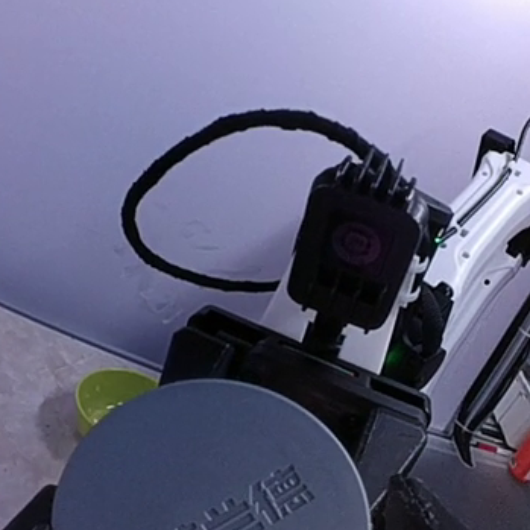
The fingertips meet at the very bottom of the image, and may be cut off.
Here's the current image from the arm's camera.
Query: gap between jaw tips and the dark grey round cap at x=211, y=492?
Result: 2.2 cm
